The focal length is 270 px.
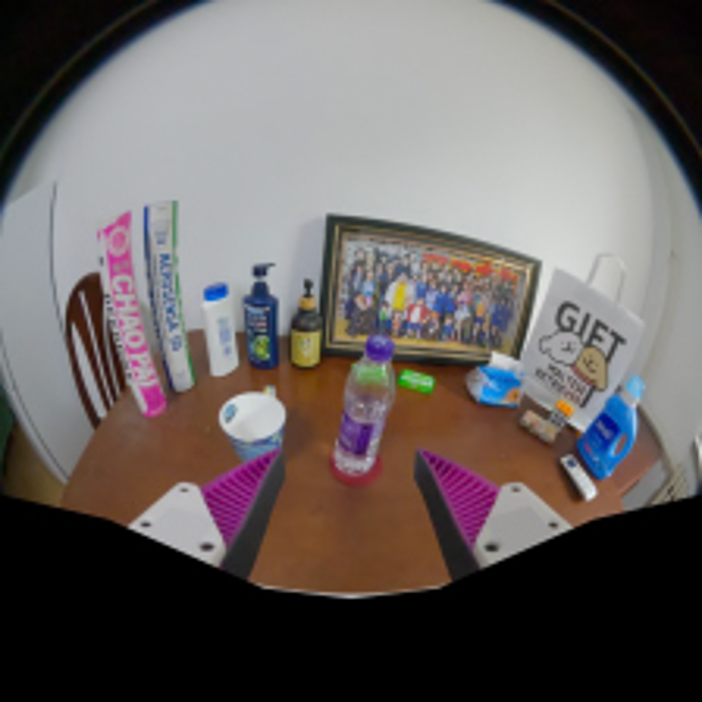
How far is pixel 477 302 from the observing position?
675 mm

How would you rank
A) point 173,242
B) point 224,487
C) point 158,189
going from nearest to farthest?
point 224,487
point 173,242
point 158,189

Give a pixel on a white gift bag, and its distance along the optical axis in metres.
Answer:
(584,346), 0.482 metres

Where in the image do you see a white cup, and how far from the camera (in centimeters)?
(252, 421), 39.4 centimeters

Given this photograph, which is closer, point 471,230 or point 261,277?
point 261,277

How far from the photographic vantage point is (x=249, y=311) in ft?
1.777

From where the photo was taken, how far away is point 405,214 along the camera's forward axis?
62.5cm

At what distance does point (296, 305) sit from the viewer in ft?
2.392

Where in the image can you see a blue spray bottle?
(609, 434)

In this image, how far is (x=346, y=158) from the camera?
21.40 inches

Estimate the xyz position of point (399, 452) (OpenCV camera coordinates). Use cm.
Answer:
(8.3, 18.3, 45.6)

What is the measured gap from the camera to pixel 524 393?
64.7cm

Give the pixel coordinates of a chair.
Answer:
(89, 340)

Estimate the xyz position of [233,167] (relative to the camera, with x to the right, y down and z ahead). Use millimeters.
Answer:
(-300, -458, 525)

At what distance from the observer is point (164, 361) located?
0.465 m

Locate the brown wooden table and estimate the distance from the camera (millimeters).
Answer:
(346, 528), 323 millimeters

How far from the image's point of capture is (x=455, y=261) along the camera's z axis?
0.636 m

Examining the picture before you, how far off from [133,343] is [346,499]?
0.431m

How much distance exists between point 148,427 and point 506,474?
2.253 feet

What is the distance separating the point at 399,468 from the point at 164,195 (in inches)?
34.53

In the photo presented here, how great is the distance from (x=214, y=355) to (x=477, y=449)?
22.89 inches

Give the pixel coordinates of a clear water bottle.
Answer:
(365, 412)

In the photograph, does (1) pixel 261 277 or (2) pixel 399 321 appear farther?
(2) pixel 399 321
